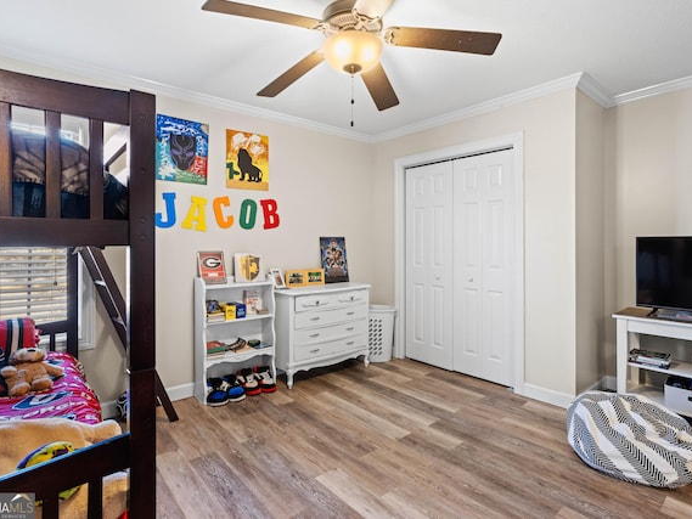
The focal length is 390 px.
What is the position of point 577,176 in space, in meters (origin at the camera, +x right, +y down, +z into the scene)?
(1.71, -0.61, 2.87)

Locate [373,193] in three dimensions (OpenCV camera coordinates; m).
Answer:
(0.32, -0.76, 4.47)

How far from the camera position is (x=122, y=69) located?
2695mm

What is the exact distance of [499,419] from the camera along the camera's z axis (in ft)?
8.95

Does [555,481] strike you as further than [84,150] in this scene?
Yes

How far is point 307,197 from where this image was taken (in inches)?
152

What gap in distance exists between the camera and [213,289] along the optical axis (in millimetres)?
3197

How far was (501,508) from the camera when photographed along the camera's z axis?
1.82m

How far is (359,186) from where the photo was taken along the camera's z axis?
14.2 feet

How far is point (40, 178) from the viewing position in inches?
41.6

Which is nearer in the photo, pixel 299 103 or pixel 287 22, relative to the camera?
pixel 287 22

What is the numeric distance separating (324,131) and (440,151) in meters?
1.20

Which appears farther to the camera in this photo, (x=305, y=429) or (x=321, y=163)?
(x=321, y=163)

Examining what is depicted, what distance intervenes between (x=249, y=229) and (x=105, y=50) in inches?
63.1

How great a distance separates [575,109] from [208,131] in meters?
2.84

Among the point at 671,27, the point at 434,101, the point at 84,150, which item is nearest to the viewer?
the point at 84,150

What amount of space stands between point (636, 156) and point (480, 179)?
119 centimetres

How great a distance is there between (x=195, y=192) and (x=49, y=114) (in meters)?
2.15

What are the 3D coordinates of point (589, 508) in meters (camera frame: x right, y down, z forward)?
(1.14, 1.16, 1.81)

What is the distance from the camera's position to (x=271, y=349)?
333cm

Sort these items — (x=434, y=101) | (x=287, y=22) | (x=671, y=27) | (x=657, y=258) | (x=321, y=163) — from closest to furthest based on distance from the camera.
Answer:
(x=287, y=22) < (x=671, y=27) < (x=657, y=258) < (x=434, y=101) < (x=321, y=163)

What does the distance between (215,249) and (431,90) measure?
2.18 m

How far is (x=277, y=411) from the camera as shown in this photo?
2.88 metres
